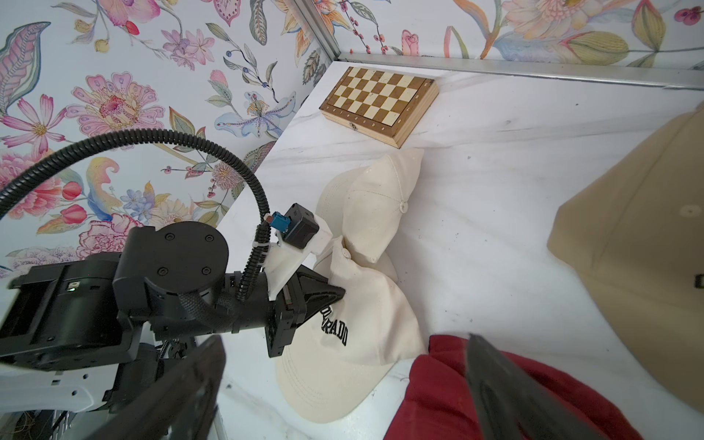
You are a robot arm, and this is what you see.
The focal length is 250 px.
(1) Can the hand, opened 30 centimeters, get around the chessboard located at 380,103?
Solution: Yes.
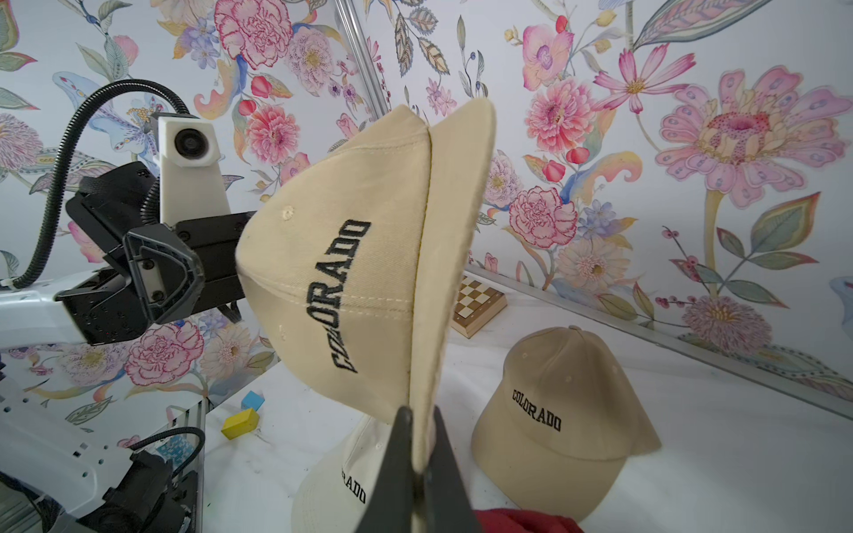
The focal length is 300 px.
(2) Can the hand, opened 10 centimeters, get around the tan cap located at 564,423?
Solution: No.
